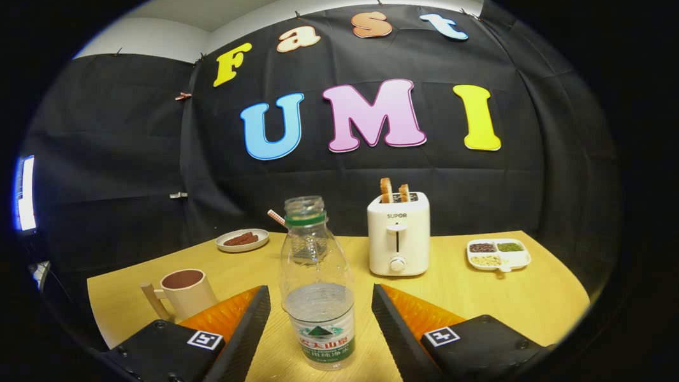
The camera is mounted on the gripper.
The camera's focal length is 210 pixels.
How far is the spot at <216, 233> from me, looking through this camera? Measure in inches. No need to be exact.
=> 37in
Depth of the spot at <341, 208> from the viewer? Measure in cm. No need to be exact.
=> 74cm
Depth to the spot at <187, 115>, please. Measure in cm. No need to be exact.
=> 93cm
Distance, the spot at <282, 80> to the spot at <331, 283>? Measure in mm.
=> 914mm
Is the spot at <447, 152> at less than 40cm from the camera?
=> No
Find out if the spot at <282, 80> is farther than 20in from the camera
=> Yes
